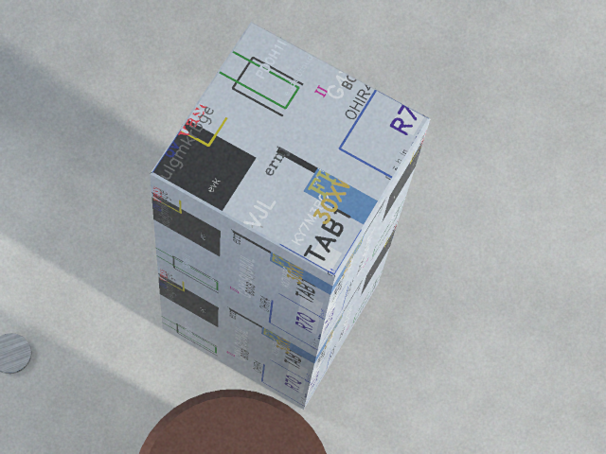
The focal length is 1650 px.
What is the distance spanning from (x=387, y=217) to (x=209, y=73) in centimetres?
19.2

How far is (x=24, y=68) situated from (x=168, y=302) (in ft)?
0.508

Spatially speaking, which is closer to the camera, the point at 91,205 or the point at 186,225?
the point at 186,225

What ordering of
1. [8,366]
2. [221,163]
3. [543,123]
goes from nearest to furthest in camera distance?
[221,163], [8,366], [543,123]

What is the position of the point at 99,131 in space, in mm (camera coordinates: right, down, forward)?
(-95, -44, 767)

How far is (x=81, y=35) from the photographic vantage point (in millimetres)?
784

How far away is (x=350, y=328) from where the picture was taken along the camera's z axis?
0.735 metres

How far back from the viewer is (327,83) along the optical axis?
1.892 ft

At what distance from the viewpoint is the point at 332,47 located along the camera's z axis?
78.9cm

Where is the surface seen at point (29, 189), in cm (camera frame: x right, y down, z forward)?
(-12.5, -1.7, 75.5)

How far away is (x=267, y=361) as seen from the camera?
2.262 ft

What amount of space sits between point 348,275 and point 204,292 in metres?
0.079

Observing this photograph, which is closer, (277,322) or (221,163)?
(221,163)

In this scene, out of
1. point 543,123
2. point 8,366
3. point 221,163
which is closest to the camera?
point 221,163

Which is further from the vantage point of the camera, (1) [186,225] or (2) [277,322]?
(2) [277,322]

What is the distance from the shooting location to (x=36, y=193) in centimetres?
75.5

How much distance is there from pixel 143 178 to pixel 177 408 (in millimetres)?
173

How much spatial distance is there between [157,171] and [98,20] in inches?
9.60

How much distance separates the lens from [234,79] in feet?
1.888

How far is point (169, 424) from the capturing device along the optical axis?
2.000 ft

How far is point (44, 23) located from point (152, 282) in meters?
0.140

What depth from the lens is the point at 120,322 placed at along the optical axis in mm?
736

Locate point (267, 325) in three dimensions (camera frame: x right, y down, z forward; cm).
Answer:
(-1.4, 3.9, 64.4)
